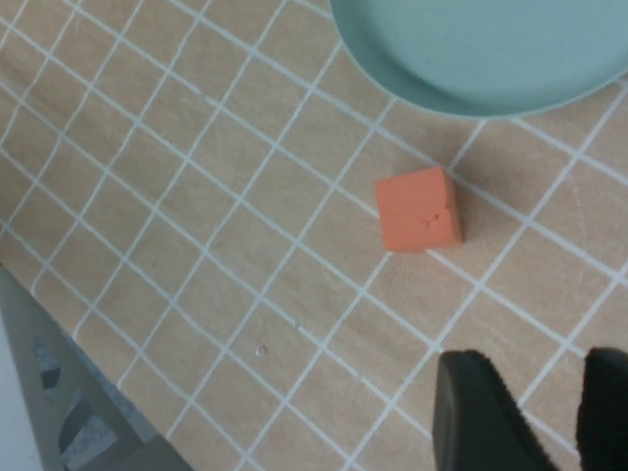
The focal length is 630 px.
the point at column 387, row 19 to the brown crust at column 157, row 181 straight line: Not visible
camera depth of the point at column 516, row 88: 33.1cm
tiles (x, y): column 537, row 363
